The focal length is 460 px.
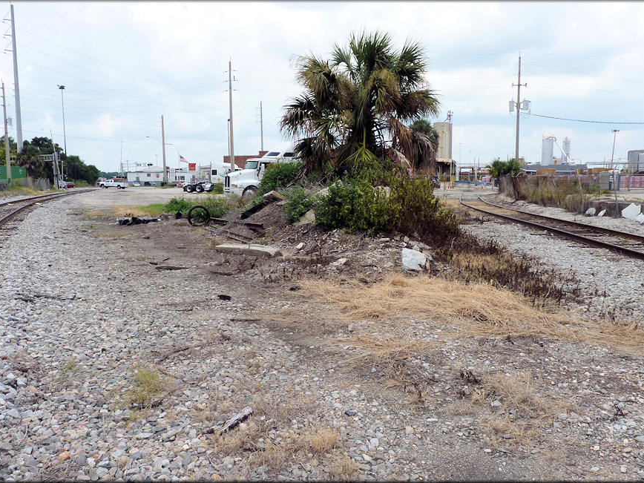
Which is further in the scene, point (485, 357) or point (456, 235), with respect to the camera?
point (456, 235)

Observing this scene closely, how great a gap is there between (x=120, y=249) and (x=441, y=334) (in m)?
8.48

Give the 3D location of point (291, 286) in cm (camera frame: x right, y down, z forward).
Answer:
(-47, 69, 718)

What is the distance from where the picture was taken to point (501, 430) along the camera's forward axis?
123 inches

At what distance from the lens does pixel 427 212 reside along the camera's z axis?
1013 cm

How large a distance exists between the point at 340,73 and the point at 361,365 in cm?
1073

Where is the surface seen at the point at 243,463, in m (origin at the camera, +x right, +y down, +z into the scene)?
(-0.48, 1.36, 2.81)

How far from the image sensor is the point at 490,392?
363 cm

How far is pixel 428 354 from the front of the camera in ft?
14.4

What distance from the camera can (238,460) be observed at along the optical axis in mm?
2842

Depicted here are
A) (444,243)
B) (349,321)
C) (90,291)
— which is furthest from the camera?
(444,243)

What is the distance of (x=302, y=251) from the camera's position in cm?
980

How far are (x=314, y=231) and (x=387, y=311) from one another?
17.3 feet

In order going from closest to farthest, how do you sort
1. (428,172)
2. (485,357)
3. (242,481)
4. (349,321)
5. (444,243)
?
(242,481)
(485,357)
(349,321)
(444,243)
(428,172)

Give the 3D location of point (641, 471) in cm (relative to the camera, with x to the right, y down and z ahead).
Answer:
(184, 133, 267)

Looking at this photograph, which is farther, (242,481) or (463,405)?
(463,405)

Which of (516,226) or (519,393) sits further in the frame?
(516,226)

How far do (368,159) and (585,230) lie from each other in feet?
21.1

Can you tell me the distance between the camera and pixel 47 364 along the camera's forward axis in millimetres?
4199

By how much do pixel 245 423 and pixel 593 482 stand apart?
2150mm

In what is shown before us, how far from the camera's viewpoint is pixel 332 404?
3.51m

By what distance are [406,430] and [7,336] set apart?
4147 millimetres

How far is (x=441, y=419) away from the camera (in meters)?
3.31
